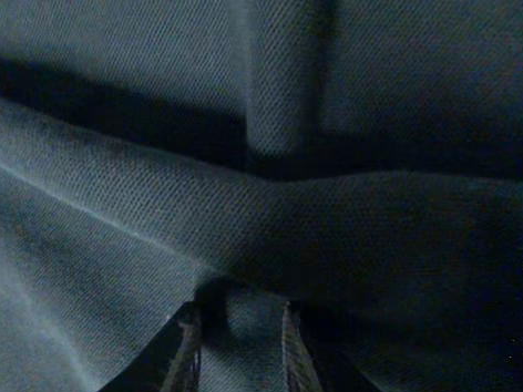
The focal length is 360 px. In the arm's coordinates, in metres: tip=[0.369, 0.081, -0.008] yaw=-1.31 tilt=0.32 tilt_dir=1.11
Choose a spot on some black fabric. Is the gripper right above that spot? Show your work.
Black fabric: pixel (243, 155)
Where the gripper would land: (244, 326)
Offset right in the image ≈ -0.001 m
Offset up in the image ≈ 0.046 m
Image right, in the arm's axes = (cos(yaw), sin(yaw)) = (cos(-1.31), sin(-1.31)) = (0.258, -0.966)
Image up, in the arm's axes = (-sin(yaw), cos(yaw)) = (0.966, 0.258)
Move = offset right × image right + offset up × image up = -0.001 × (0.258, -0.966) + 0.046 × (0.966, 0.258) = (0.044, 0.013) m
New position = tip + move = (0.369, 0.081) + (0.044, 0.013) = (0.413, 0.094) m
Distance to move = √(0.044² + 0.013²) = 0.046 m
Lined up (within 0.02 m)? 0.046 ≥ 0.02, so no
